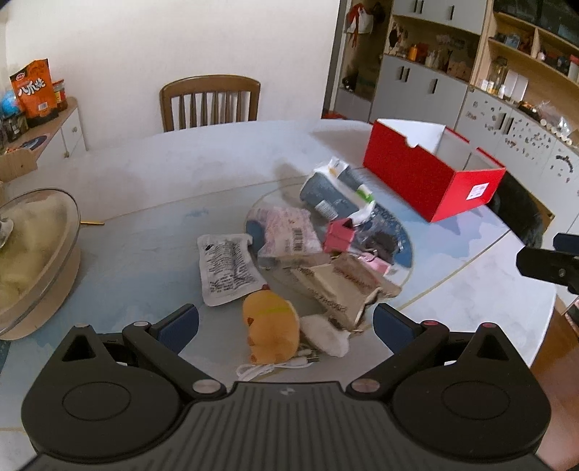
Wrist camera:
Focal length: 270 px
**For a two-finger grasp, how wide is the packet at x=230, y=275?
(A) 3.1 centimeters
(B) 6.1 centimeters**
B

**From this vantage point, how far off is the red cardboard box?
(A) 24.7 centimeters
(B) 40.2 centimeters**
B

**Report the depth value at the packet at x=230, y=275.
(A) 47.2 centimeters
(B) 29.5 centimeters
(C) 18.4 centimeters**
B

